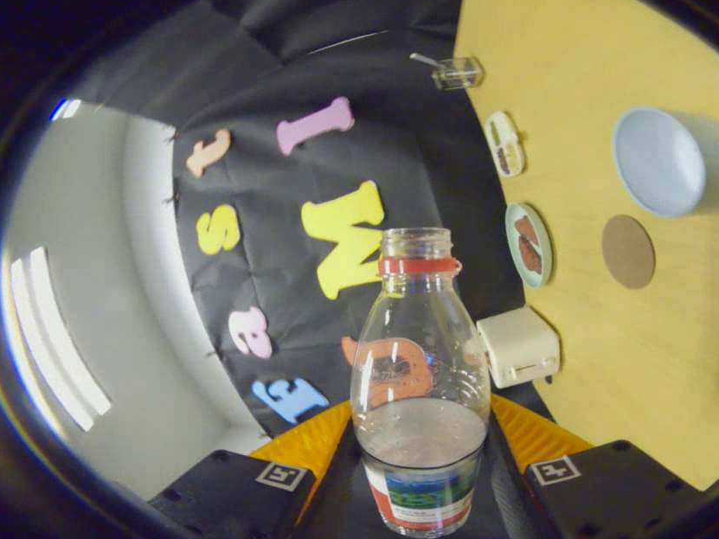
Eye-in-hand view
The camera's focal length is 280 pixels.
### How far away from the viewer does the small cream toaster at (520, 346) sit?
It's roughly 48.8 cm from the lens.

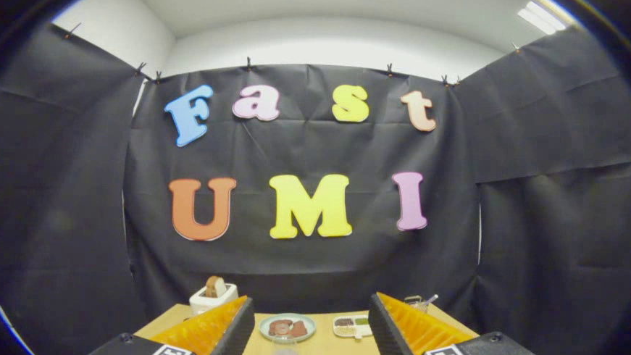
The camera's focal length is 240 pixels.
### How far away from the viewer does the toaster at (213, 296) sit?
It's roughly 65.0 cm from the lens.

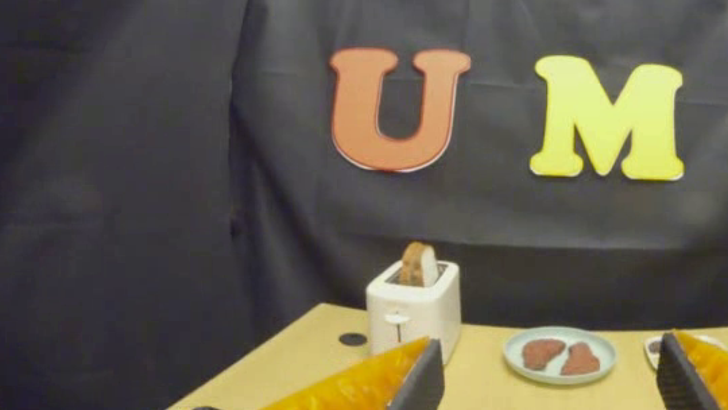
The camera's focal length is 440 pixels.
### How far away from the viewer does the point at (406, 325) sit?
It's roughly 67.0 cm from the lens.

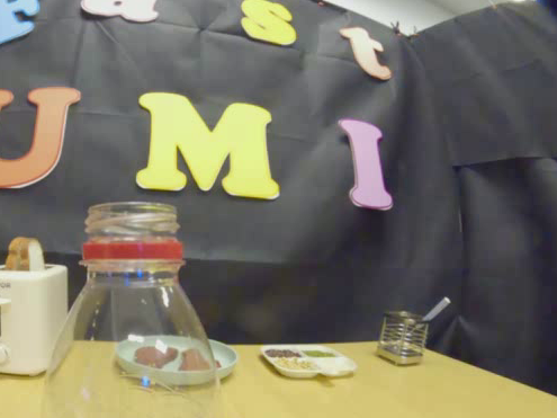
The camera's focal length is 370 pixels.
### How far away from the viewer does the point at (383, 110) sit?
It's roughly 118.3 cm from the lens.

